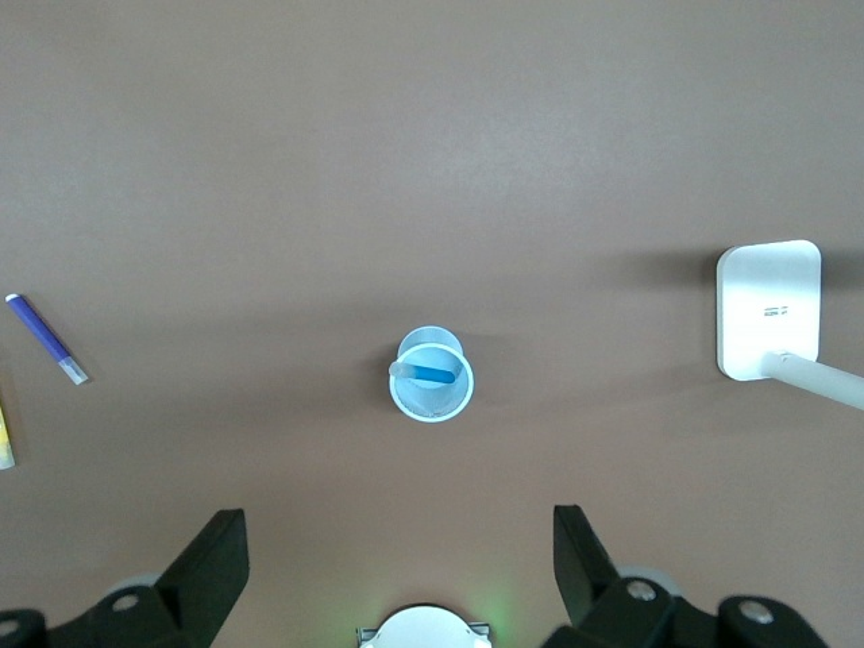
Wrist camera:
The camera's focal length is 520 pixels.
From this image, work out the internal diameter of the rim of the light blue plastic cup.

81 millimeters

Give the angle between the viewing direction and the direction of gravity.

12°

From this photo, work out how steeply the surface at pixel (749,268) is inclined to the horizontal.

4°

